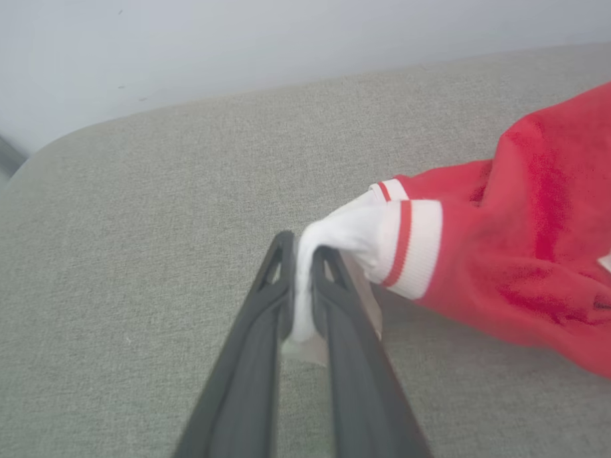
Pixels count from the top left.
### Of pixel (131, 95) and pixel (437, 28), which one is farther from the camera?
pixel (131, 95)

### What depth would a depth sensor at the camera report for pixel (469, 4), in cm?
45.4 cm

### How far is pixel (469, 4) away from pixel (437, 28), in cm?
5.3 cm

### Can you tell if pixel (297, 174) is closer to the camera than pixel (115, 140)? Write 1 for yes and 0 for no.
1

